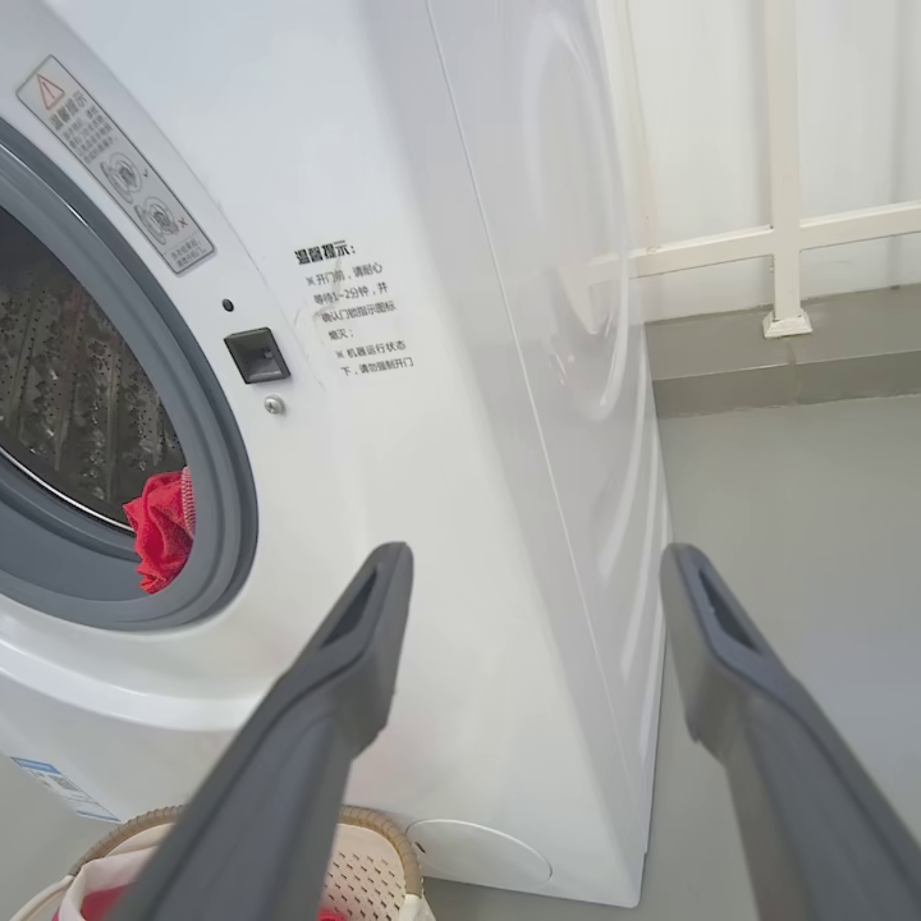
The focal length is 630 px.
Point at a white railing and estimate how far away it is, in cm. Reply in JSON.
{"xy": [655, 257], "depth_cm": 87.7}
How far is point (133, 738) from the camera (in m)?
0.44
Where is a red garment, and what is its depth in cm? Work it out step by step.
Location: (161, 513)
Edges: (155, 475), (171, 580)
Apparent size = sqrt((171 - 155)**2 + (580 - 475)**2) = 106 px
Physical size ~ 6.1 cm
Distance = focal length * physical size / apparent size = 630 * 6.1 / 106 = 36.3 cm
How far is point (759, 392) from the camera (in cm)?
89.5
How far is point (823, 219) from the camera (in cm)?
86.0
